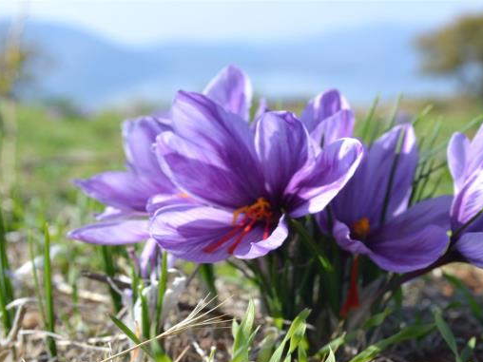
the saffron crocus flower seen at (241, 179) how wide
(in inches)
about 2.6 inches
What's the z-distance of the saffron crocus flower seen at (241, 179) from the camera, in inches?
about 13.3 inches
